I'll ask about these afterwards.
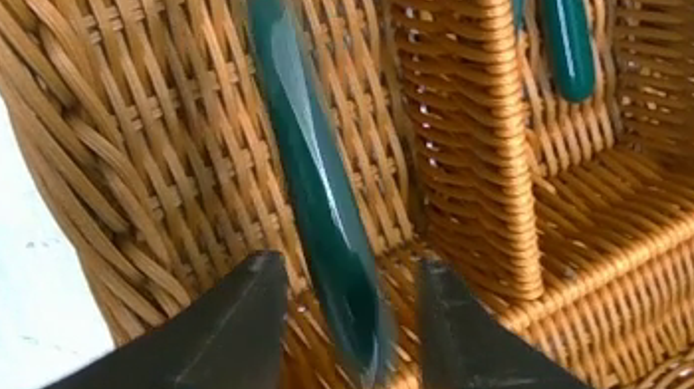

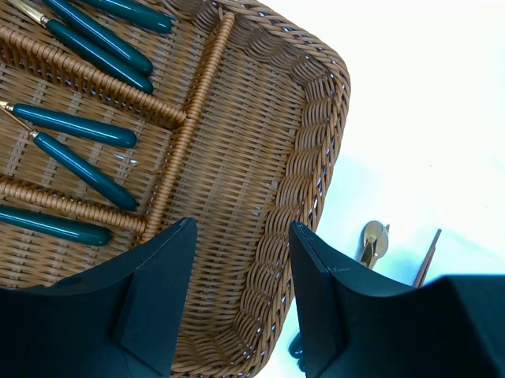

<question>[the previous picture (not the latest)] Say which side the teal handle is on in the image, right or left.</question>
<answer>right</answer>
